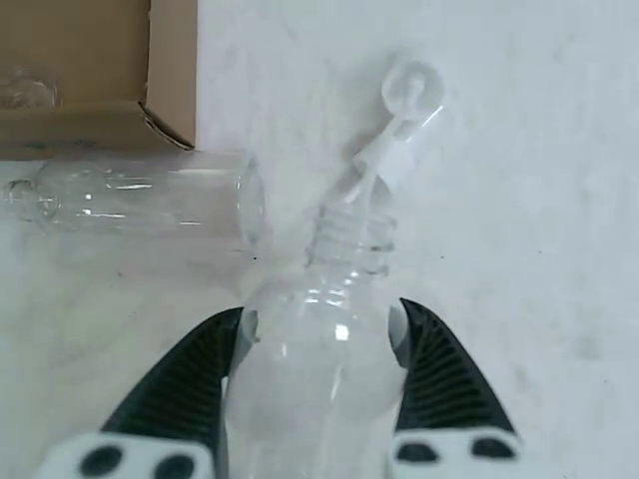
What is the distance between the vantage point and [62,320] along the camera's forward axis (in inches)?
8.39

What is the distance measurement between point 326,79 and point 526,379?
0.159m

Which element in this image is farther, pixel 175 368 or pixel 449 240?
pixel 449 240

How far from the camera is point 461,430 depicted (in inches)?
3.22

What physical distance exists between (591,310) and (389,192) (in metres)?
0.098

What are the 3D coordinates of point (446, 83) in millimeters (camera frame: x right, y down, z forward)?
(53, -70, 203)

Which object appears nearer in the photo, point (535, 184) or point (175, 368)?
point (175, 368)

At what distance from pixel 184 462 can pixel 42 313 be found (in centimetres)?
18.0

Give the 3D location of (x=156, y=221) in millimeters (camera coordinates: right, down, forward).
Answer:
(-81, -9, 212)

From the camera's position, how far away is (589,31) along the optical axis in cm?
19.8

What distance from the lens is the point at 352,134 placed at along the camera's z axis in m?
0.205

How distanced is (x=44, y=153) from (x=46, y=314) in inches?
2.98

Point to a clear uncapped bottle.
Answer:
(311, 379)

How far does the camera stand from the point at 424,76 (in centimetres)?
20.3

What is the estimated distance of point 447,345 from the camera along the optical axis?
10.7 cm

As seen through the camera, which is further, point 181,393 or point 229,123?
point 229,123

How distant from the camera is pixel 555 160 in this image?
196 mm

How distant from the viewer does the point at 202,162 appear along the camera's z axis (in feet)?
0.692
